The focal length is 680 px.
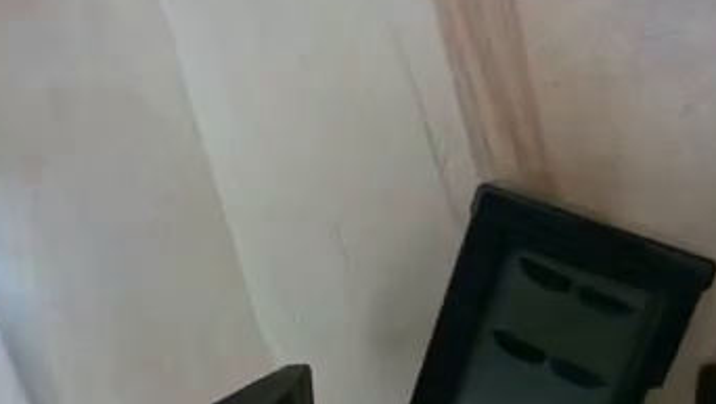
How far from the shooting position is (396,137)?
0.103 meters

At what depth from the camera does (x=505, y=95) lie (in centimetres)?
9.8

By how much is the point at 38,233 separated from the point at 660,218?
101 millimetres

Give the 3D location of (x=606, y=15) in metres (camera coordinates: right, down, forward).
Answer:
(0.035, -0.026, 0.094)

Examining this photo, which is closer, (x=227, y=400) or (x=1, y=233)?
(x=227, y=400)

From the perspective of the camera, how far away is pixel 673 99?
9.2 centimetres

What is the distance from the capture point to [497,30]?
0.098 metres

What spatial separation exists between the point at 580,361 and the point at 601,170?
0.028m

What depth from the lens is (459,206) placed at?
0.100 m

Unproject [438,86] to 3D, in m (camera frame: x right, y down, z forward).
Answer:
(0.012, -0.017, 0.101)

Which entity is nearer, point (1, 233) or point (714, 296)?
point (714, 296)

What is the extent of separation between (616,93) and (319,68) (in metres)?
0.044

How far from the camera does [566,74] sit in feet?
0.315

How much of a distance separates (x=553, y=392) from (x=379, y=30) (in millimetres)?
58

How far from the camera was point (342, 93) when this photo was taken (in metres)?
0.105

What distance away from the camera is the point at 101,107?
0.116 m

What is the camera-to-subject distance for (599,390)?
0.086 metres

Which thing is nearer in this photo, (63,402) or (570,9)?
(570,9)

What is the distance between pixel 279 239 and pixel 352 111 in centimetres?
2.3

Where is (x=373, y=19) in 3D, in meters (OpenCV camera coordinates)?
(0.003, -0.026, 0.103)

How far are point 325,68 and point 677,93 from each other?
0.168 ft
